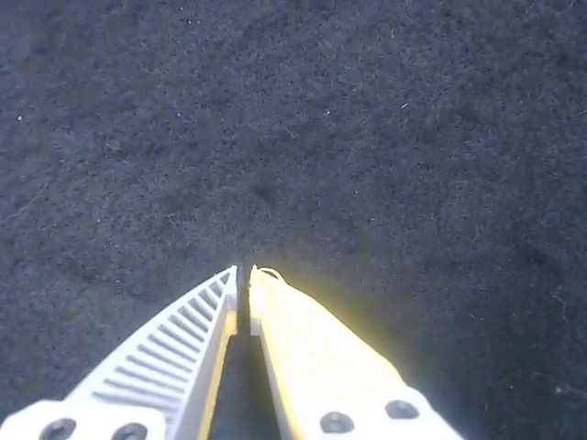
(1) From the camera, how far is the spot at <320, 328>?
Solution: 9.9 centimetres
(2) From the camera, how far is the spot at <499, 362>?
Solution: 13.6 centimetres
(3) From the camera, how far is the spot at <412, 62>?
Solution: 15.0 centimetres
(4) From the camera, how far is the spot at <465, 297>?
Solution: 13.9 centimetres
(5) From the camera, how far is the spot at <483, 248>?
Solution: 14.1 centimetres
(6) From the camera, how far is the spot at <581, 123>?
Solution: 14.6 centimetres
